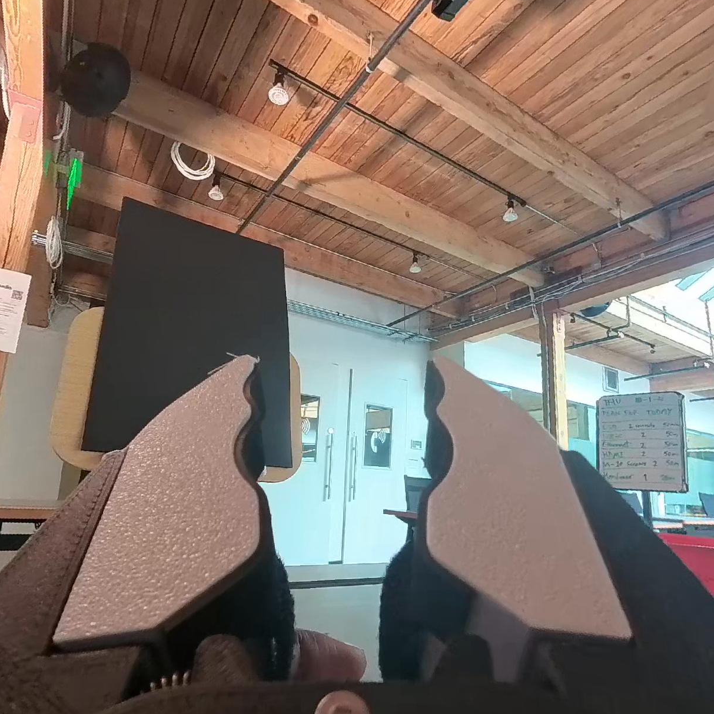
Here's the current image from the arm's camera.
Depth reading at pixel [164, 167] (m)?
about 4.2 m
Depth reading at pixel [138, 30] (m)?
about 3.0 m
Depth reading at pixel [461, 77] (m)?
about 3.1 m
Depth reading at pixel [234, 143] (m)?
about 3.5 m
Depth reading at pixel [638, 251] (m)?
about 4.7 m
